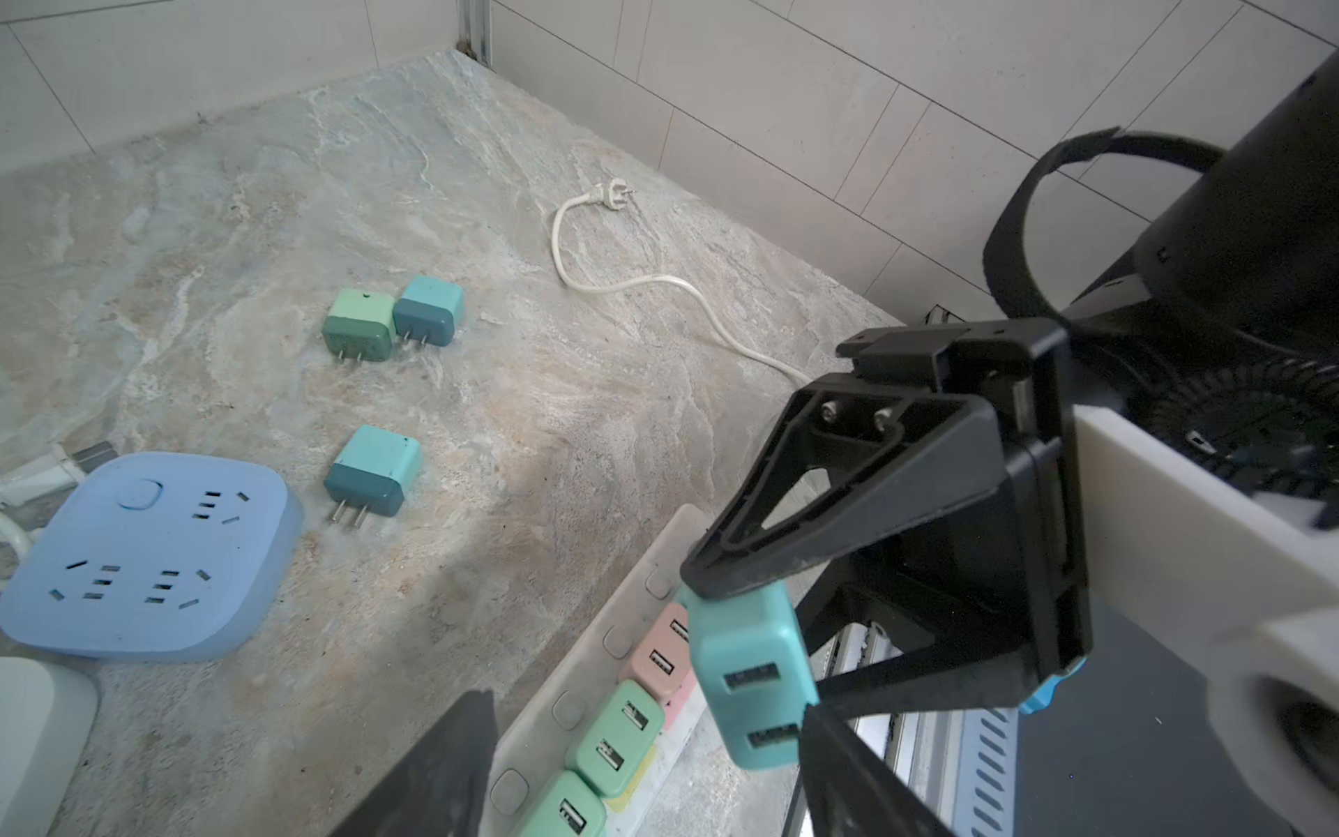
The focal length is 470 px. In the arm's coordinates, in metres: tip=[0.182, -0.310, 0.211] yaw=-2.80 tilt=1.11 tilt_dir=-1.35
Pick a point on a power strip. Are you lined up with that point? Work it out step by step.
Power strip: at (579, 695)
Spot straight below the gripper: (570, 765)
Gap right in the picture: about 0.007 m
Gap up in the picture: about 0.032 m
Picture right, in the arm's axes = (cos(yaw), sin(yaw)) = (cos(-2.80), sin(-2.80)) = (-0.942, -0.335)
Picture up, in the arm's axes = (-sin(yaw), cos(yaw)) = (0.335, -0.942)
Move = gap right * picture right + gap up * picture up = 0.007 * (-0.942, -0.335) + 0.032 * (0.335, -0.942) = (0.004, -0.032) m
Goal = tip + move = (0.182, -0.310) + (0.004, -0.032) = (0.186, -0.342) m
Length of the move = sqrt(0.004^2 + (-0.032)^2) = 0.032 m
Lined up (within 0.02 m)? 0.032 >= 0.02, so no
